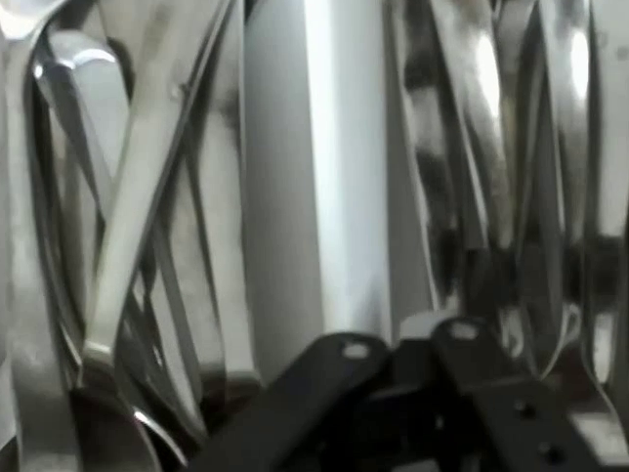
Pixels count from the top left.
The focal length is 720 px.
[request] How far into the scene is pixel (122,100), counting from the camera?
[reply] About 18.4 centimetres.
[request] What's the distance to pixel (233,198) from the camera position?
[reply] The depth is 18.8 centimetres.
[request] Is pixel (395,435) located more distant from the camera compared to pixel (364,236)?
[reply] nope
